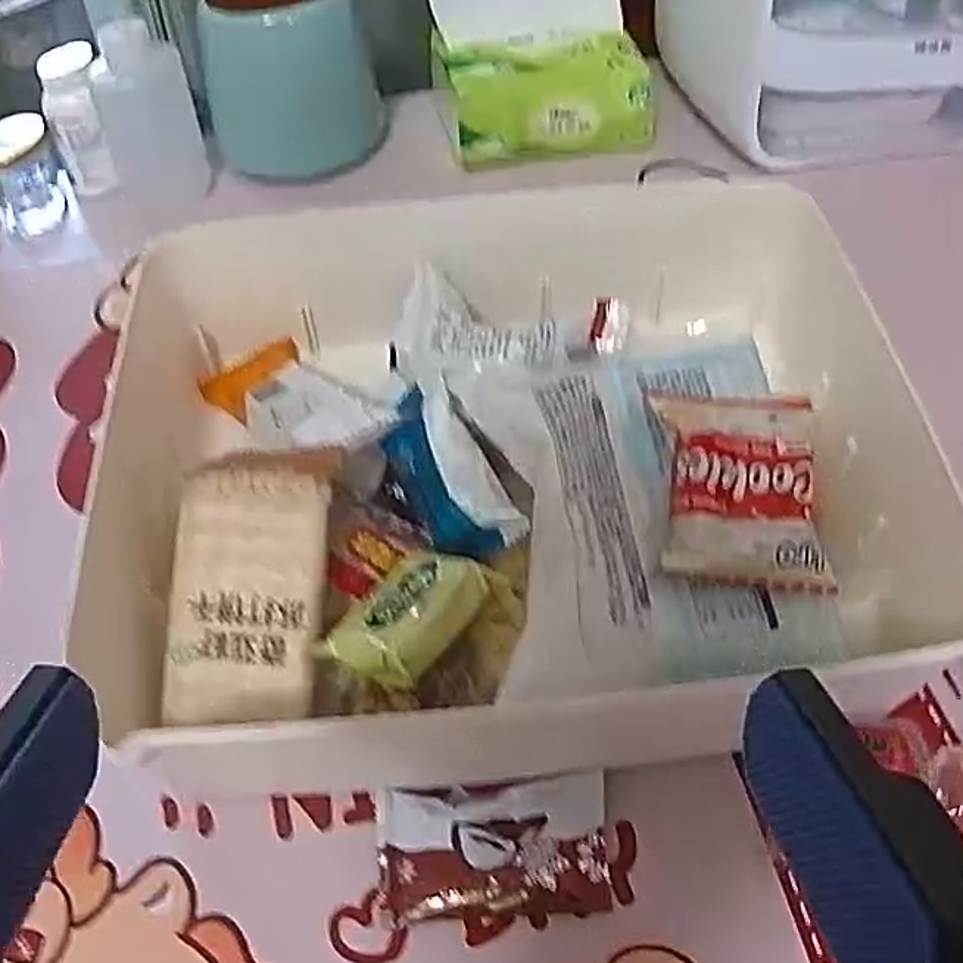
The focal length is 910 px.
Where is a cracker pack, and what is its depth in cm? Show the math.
Position in the image: (248, 597)
Endpoints: (170, 581), (325, 595)
Size in pixels = sqrt((325 - 170)^2 + (595 - 581)^2) = 156 px
True size ≈ 6.0 cm
Depth = focal length * true size / size in pixels = 910 * 6.0 / 156 = 35.0 cm
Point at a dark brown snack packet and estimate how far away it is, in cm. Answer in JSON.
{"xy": [498, 862], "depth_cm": 28.7}
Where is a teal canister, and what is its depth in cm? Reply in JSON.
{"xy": [292, 66], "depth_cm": 50.0}
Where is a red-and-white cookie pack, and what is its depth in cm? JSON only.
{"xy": [744, 489], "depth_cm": 29.6}
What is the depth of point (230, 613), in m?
0.33
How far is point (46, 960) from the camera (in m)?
0.28
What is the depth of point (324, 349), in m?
0.46
